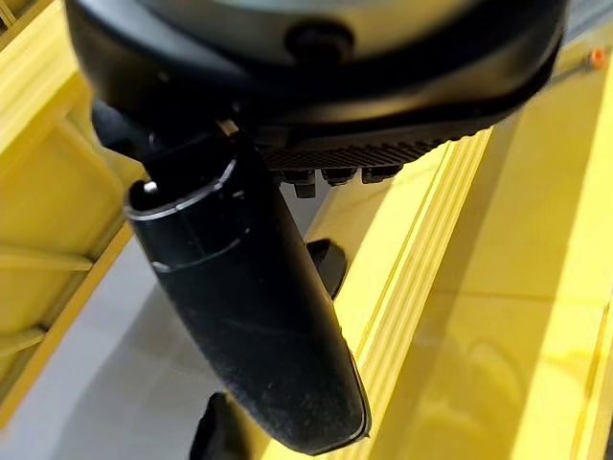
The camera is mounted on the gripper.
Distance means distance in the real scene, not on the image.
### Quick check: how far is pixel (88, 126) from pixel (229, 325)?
12.6 in.

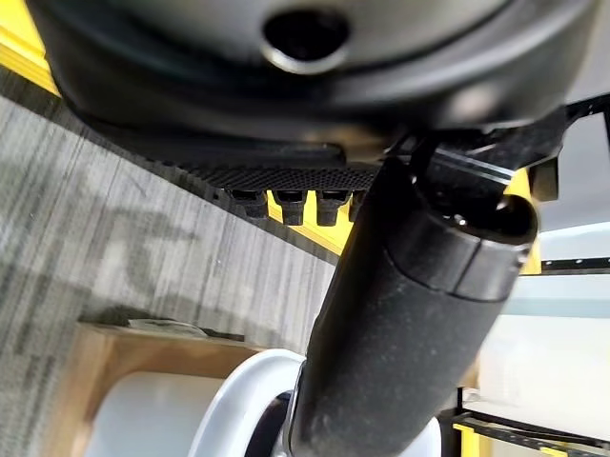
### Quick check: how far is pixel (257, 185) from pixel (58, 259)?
24.4 in.

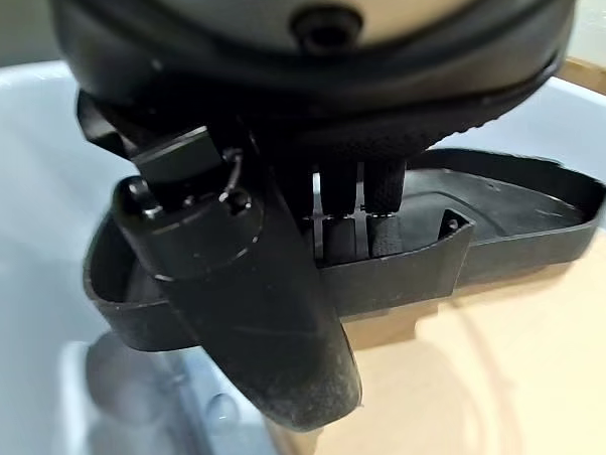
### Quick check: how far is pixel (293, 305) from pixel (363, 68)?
2.0 in.

